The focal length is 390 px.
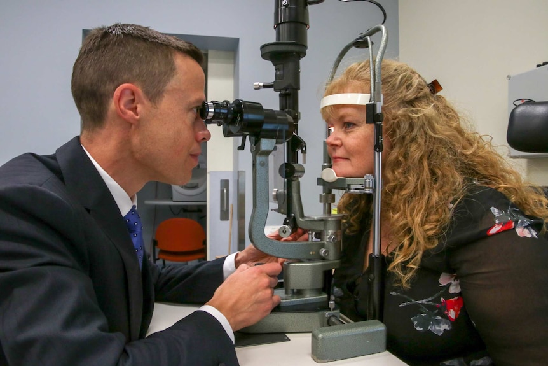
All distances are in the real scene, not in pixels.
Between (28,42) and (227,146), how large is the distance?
154cm

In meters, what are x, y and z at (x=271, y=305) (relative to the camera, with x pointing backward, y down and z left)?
(-1.00, 0.31, 0.01)

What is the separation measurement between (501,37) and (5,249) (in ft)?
7.86

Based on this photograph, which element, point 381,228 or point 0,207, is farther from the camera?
point 381,228

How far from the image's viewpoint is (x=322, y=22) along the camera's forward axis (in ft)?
9.82

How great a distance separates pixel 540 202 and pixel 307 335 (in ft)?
2.47

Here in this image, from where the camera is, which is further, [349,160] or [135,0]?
[135,0]

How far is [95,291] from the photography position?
33.6 inches

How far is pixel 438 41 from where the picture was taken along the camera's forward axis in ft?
8.68

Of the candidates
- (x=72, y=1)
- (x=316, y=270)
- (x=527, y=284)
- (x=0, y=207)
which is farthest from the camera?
(x=72, y=1)

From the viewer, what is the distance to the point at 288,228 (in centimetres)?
112

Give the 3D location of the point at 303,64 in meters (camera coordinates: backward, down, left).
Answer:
(-2.94, -0.88, -0.22)

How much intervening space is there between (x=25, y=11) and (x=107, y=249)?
8.35ft

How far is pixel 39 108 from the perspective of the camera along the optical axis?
8.84 feet

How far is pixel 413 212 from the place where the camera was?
3.62 feet

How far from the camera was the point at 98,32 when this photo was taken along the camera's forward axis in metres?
1.06

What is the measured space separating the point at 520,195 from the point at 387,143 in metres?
0.39

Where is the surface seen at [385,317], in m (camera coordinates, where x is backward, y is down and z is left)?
(-1.05, 0.36, -0.30)

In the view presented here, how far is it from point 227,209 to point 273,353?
2278 mm

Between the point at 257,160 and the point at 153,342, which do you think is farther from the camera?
the point at 257,160

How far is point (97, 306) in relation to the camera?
738 millimetres

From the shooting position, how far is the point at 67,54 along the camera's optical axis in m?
2.70

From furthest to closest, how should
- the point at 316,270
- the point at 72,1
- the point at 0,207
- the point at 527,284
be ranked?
1. the point at 72,1
2. the point at 316,270
3. the point at 527,284
4. the point at 0,207
